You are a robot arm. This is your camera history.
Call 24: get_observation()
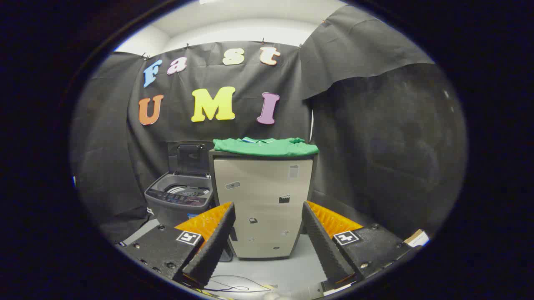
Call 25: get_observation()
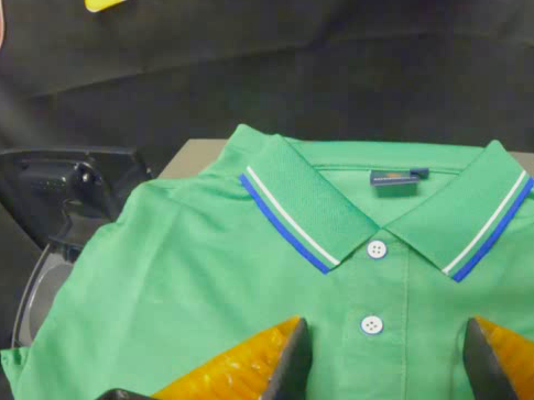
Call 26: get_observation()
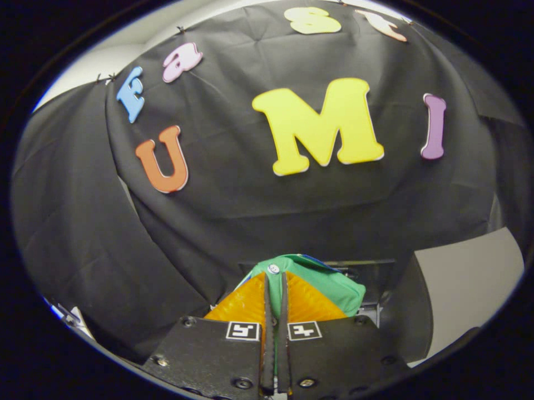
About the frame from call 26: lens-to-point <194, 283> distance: 0.980 m.
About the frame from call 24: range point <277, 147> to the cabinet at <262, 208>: 0.278 m.
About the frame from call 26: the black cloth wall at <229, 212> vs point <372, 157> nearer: Point <372, 157>.
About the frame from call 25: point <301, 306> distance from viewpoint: 0.138 m.
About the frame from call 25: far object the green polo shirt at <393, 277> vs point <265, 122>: Point <265, 122>.
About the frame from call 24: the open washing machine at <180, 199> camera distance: 0.462 m.
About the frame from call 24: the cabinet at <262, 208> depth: 0.480 m.
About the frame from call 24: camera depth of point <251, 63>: 0.922 m.
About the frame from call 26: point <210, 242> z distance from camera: 0.811 m.
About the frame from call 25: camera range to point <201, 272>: 0.165 m.
